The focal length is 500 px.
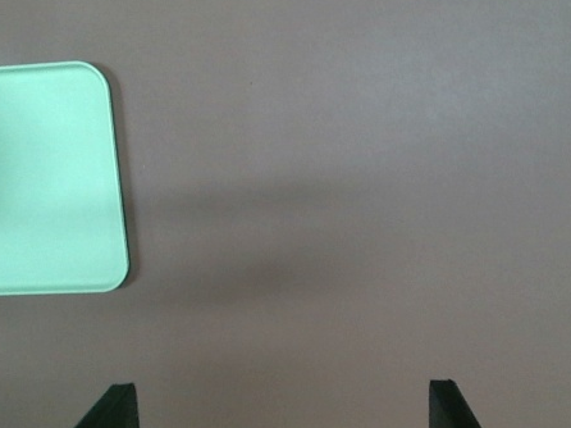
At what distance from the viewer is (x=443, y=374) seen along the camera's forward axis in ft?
1.884

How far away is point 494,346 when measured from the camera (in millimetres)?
561

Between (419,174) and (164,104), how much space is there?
296 mm

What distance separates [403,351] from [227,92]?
14.19 inches

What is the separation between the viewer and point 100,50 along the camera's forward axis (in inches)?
22.28

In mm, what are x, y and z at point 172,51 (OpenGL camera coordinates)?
(-125, 180, -556)

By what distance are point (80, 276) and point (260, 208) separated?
23.6cm

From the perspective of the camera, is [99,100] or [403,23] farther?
[99,100]

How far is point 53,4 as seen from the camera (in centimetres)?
56.4

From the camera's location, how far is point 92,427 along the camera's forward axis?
0.125 meters

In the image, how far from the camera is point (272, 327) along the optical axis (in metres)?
0.593

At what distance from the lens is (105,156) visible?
582 millimetres

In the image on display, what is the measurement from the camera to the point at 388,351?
579 millimetres

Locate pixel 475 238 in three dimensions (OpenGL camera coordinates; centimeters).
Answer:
(21.4, -2.8, -54.4)

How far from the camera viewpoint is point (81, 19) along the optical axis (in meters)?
0.563

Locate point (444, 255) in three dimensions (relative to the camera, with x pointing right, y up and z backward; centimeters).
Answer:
(18.1, -4.7, -55.1)

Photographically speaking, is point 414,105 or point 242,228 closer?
point 414,105

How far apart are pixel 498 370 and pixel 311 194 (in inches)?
11.85

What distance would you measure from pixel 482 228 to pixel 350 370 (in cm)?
22.7

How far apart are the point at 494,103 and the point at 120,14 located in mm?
421
